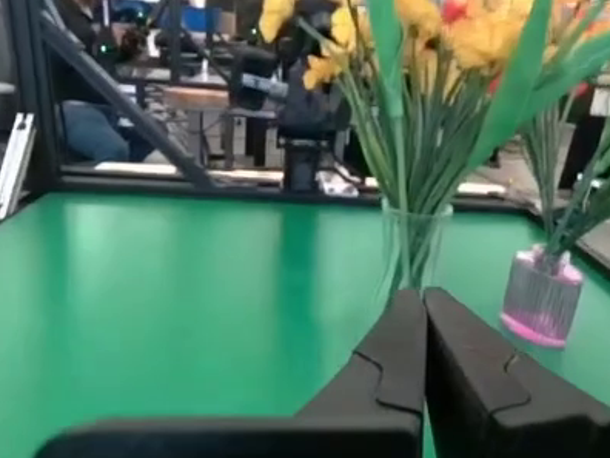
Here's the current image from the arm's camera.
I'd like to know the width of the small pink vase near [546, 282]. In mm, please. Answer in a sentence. The physical width of the small pink vase near [546, 282] comes out to 66 mm.
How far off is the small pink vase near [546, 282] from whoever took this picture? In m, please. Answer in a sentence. Seen from the camera, the small pink vase near [546, 282] lies at a depth of 0.440 m.
